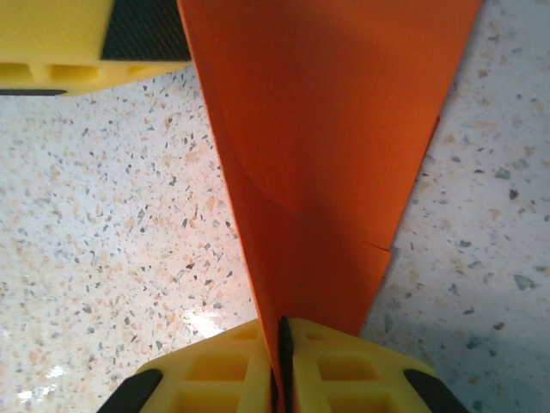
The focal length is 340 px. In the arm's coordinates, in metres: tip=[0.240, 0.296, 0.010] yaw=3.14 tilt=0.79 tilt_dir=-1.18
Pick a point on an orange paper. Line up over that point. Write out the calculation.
Orange paper: pixel (325, 90)
Where the gripper would land: (286, 333)
Offset right in the image ≈ 0.017 m
Offset up in the image ≈ 0.071 m
Image right, in the arm's axes = (cos(yaw), sin(yaw)) = (cos(3.14), sin(3.14)) = (-1.000, 0.002)
Image up, in the arm's axes = (-sin(yaw), cos(yaw)) = (-0.002, -1.000)
Move = offset right × image right + offset up × image up = 0.017 × (-1.000, 0.002) + 0.071 × (-0.002, -1.000) = (-0.017, -0.071) m
Goal = tip + move = (0.240, 0.296) + (-0.017, -0.071) = (0.223, 0.225) m
Distance to move = √((-0.017)² + (-0.071)²) = 0.073 m
Lined up before moving (within 0.02 m)? 0.073 ≥ 0.02, so no
